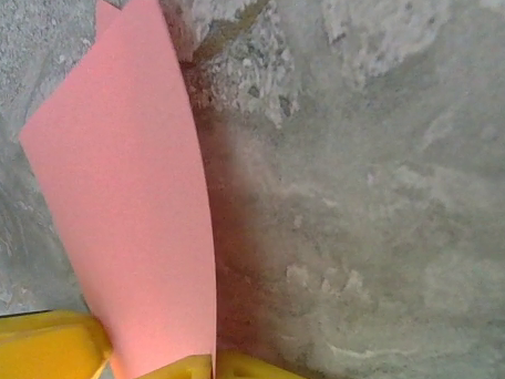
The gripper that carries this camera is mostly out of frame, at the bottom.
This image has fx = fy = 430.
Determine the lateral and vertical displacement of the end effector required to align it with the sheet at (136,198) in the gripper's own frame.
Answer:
Left by 1.9 cm, then up by 2.8 cm
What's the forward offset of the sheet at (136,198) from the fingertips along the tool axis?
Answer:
Roughly 3.1 cm
